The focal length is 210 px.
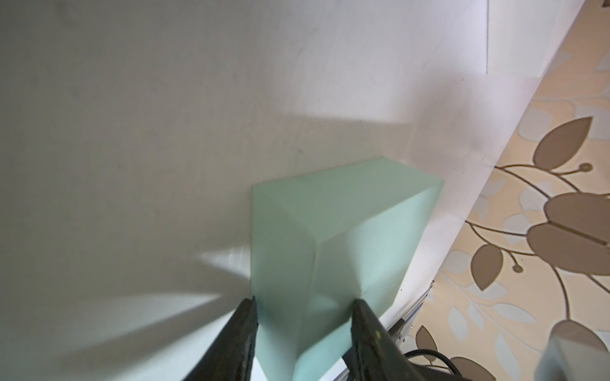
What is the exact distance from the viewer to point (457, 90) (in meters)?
0.162

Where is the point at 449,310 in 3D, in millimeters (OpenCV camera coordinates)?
(400, 312, 587)

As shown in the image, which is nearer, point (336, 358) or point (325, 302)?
point (325, 302)

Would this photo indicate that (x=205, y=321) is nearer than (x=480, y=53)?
Yes

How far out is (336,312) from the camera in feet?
0.286

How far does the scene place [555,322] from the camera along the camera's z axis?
45.0cm

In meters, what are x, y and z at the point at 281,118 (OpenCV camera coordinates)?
(-0.008, -0.023, 0.073)

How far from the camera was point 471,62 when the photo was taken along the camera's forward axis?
160 mm

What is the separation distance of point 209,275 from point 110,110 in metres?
0.059

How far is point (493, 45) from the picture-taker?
16.3 cm

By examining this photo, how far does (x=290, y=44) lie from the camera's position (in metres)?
0.064

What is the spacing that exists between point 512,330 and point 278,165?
723mm

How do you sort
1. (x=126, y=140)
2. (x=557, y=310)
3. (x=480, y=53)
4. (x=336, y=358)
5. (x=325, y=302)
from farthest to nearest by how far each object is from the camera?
1. (x=557, y=310)
2. (x=480, y=53)
3. (x=336, y=358)
4. (x=325, y=302)
5. (x=126, y=140)

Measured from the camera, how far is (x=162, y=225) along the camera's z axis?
0.063 meters

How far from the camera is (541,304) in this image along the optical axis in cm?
46.5

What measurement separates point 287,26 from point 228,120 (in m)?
0.030

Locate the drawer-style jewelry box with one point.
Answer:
[330, 237]
